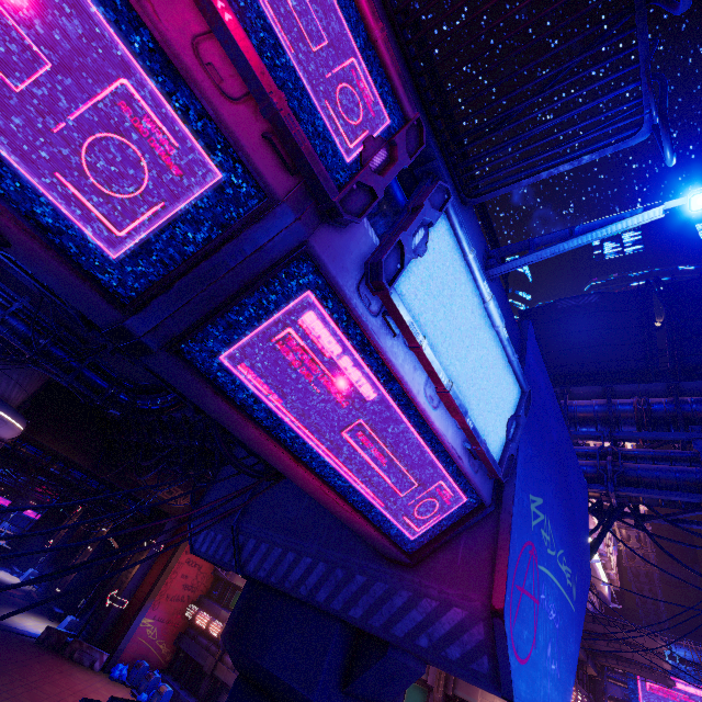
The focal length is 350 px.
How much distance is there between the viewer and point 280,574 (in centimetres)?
703

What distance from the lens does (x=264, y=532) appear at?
732 cm

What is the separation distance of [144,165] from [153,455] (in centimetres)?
2238

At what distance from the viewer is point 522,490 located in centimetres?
558

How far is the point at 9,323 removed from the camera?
10.8 m

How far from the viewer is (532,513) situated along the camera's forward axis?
587 cm

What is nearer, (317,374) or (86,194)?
(86,194)

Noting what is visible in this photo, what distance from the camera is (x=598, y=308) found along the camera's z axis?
12.7 m

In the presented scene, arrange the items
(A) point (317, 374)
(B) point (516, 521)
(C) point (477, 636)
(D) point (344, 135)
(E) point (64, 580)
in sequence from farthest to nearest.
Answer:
(E) point (64, 580) > (B) point (516, 521) > (C) point (477, 636) > (A) point (317, 374) > (D) point (344, 135)

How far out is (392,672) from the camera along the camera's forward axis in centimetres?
637

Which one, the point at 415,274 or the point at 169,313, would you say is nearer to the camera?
the point at 169,313

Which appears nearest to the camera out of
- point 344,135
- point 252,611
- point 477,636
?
point 344,135

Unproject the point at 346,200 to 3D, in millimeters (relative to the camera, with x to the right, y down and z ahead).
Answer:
(-38, -1174, 2732)

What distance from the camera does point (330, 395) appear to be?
359cm

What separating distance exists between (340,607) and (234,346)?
214 inches

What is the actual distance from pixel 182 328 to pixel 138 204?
916 millimetres

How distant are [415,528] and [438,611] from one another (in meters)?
1.17

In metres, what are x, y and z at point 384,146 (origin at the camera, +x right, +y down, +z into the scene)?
(0.29, -1.79, 3.08)

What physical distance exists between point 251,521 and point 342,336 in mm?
6259

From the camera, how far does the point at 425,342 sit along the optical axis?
3.43 metres

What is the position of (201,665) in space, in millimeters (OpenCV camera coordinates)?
(-10144, 21292, 23781)

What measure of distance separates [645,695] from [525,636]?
129 feet

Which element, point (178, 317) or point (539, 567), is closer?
point (178, 317)
